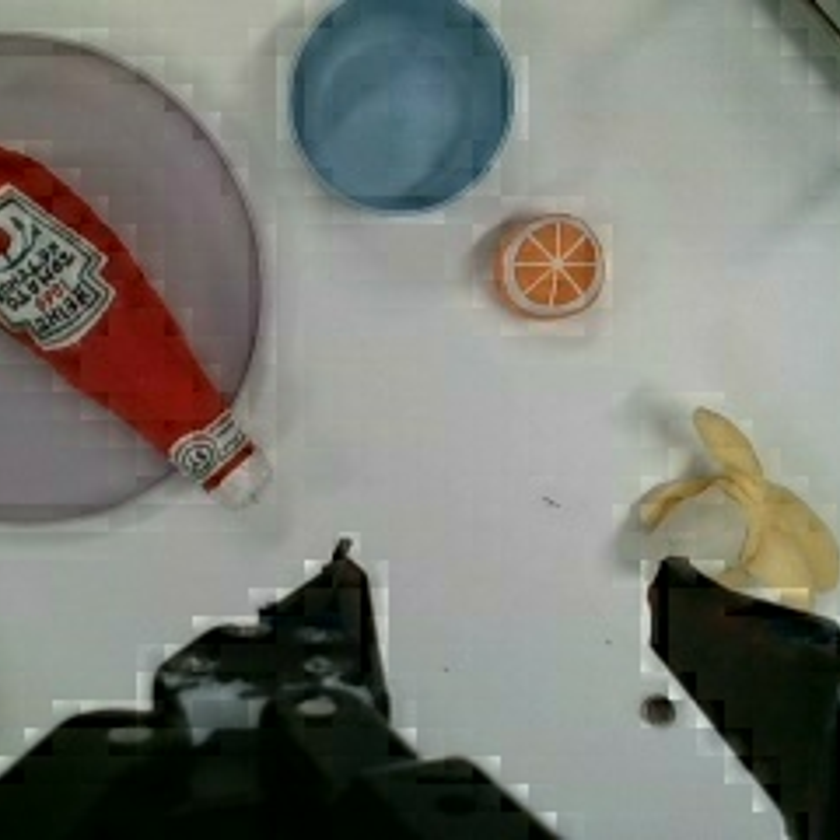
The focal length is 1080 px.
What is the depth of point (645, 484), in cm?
56.2
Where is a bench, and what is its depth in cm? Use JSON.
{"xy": [460, 456], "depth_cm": 56.2}
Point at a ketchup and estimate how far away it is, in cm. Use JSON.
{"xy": [89, 327], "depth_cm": 50.6}
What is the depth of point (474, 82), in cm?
53.9
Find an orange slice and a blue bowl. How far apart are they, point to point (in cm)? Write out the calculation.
Orange slice: at (551, 264), depth ≈ 54.7 cm
Blue bowl: at (400, 96), depth ≈ 54.5 cm
Difference across the image ≈ 11.4 cm
Depth difference = 54.7 - 54.5 = 0.2 cm
Distance = sqrt(difference across the image^2 + depth difference^2) = sqrt(11.4^2 + 0.2^2) = 11.4 cm
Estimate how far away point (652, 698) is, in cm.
56.1
